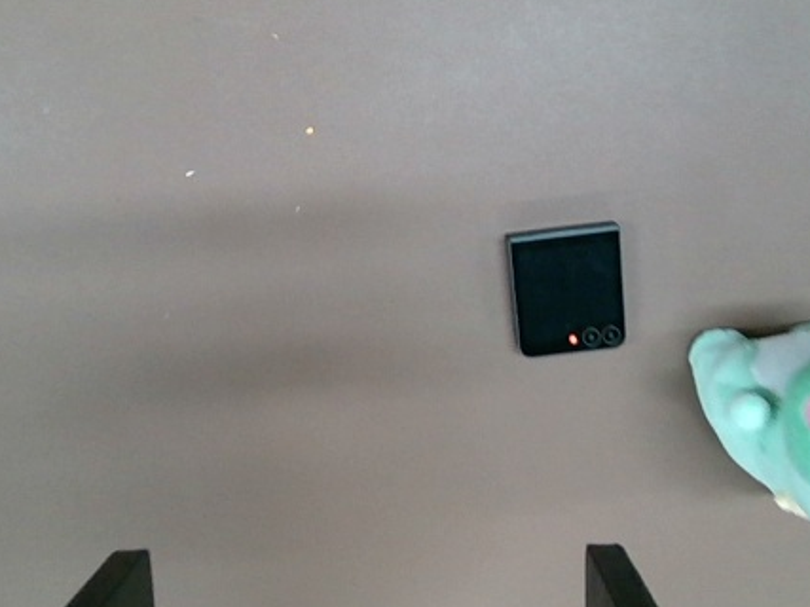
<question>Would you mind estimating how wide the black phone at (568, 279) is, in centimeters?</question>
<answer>Roughly 7.0 centimeters.</answer>
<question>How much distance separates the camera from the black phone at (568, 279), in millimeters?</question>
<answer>Maybe 475 millimeters.</answer>
